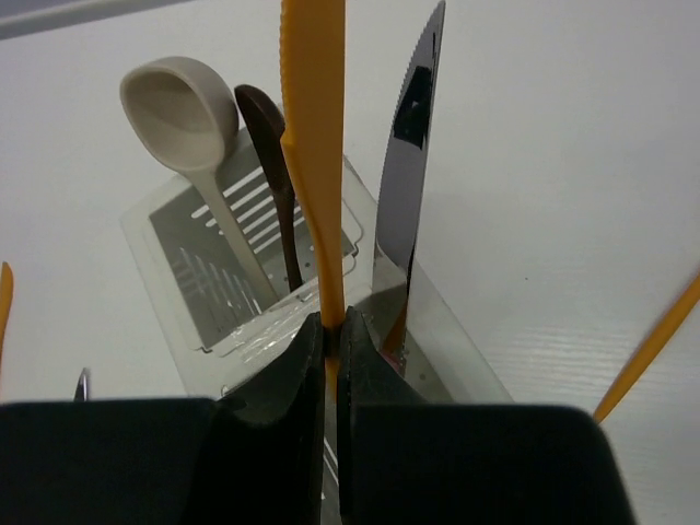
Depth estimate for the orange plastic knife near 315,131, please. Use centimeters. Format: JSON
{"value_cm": 9.6}
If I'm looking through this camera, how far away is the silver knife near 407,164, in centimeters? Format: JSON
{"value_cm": 12.5}
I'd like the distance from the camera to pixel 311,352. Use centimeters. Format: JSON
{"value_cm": 10.4}
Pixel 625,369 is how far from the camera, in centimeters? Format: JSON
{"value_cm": 24.3}
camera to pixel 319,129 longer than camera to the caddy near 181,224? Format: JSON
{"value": false}
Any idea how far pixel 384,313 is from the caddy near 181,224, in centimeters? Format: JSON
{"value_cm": 11.8}
